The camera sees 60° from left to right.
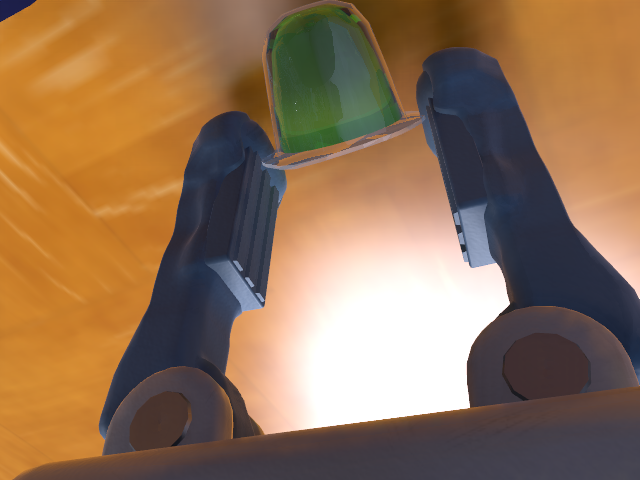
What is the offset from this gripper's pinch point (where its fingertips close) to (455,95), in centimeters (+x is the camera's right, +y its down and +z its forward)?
(1.9, -0.2, -2.1)

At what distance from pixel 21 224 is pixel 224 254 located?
0.326ft

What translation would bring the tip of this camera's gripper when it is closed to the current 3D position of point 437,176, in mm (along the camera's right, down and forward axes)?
(24, 8, 19)

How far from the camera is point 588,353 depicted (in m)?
0.063

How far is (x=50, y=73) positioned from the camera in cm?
13.2

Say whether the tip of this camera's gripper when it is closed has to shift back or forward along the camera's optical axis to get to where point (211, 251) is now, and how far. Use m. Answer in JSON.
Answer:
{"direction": "back", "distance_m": 0.024}

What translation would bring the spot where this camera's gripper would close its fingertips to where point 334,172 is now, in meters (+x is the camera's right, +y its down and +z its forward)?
(-0.002, 0.007, 0.021)

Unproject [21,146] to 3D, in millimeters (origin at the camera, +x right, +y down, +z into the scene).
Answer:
(-78, -25, 146)

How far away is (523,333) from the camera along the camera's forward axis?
0.067 m

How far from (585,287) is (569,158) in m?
0.073

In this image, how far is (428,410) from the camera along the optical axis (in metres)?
0.201

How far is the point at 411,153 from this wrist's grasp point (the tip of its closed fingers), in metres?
0.023

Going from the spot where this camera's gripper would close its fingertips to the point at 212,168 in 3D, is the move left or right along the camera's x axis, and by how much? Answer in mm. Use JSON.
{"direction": "left", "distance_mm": 27}

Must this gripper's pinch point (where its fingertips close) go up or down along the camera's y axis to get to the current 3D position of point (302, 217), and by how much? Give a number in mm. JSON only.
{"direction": "down", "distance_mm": 18}

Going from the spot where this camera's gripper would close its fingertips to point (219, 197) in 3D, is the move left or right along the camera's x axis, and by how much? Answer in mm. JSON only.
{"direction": "left", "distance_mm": 25}

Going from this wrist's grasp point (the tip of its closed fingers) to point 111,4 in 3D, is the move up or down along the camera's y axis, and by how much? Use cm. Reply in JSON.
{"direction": "up", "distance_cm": 2.7}

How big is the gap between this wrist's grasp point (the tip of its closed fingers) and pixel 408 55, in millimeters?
21

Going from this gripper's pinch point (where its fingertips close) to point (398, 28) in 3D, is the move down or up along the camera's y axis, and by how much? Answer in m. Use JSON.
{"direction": "up", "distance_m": 0.021}

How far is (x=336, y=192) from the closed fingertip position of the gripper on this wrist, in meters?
0.028

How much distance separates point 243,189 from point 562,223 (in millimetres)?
57
